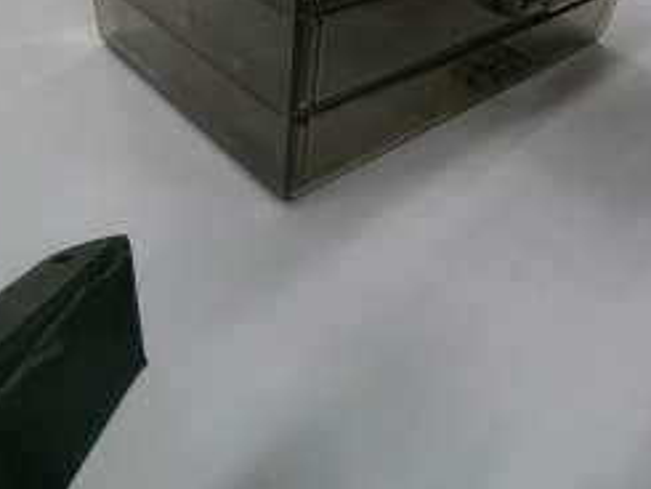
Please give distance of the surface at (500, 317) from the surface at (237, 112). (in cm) 11.3 centimeters.
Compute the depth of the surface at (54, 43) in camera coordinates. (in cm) 25.8 centimeters.
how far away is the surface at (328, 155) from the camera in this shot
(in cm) 20.5 centimeters.
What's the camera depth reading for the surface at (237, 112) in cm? 20.3 centimeters.
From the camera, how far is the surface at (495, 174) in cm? 23.0 centimeters.
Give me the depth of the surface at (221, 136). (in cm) 21.8 centimeters.
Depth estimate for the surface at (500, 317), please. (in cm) 18.3 centimeters.
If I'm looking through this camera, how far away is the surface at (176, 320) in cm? 17.1 centimeters.
